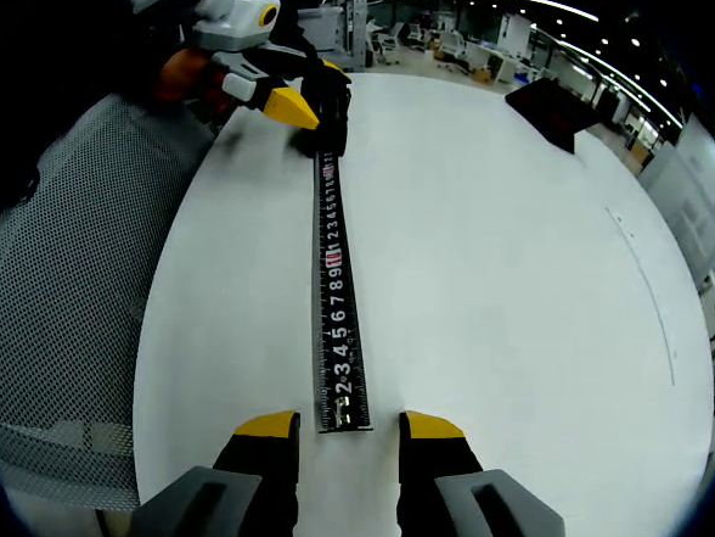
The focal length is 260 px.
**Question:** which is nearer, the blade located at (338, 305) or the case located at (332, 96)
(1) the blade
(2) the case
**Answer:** 1

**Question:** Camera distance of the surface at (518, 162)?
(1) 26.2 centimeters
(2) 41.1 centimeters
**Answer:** 1

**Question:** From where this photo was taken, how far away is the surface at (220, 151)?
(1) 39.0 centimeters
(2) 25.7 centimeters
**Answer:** 2

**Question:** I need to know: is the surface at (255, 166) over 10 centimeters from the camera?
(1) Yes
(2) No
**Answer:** 1

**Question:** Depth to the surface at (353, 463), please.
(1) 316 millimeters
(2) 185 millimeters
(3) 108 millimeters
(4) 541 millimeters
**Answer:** 3

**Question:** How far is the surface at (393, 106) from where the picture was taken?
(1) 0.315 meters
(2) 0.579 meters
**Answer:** 1

